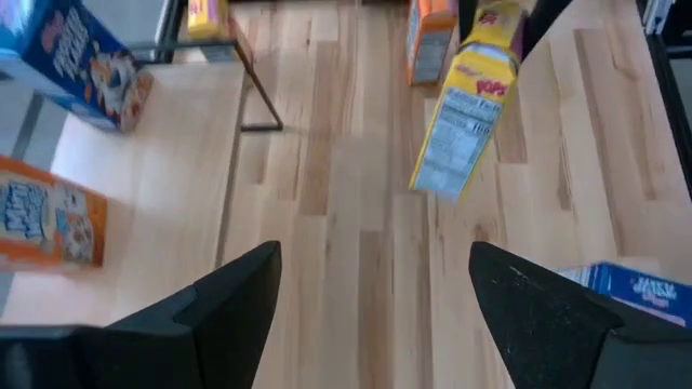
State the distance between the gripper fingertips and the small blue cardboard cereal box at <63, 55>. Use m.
Around 0.324 metres to the small blue cardboard cereal box at <63, 55>.
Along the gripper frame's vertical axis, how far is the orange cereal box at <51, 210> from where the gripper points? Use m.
The TCP, moving up or down in the gripper's own frame to center on the orange cereal box at <51, 210>, needs to go 0.050 metres down.
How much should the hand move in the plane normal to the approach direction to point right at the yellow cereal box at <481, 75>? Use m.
The sideways and vertical offset from the gripper's axis to the yellow cereal box at <481, 75> is 0.066 metres right and 0.053 metres up.
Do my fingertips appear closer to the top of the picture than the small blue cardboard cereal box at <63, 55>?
No.
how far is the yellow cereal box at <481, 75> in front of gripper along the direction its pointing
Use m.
Something like 0.117 metres.
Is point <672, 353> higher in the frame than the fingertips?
No.
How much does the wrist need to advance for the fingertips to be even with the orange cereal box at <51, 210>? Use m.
0.161 metres or so.
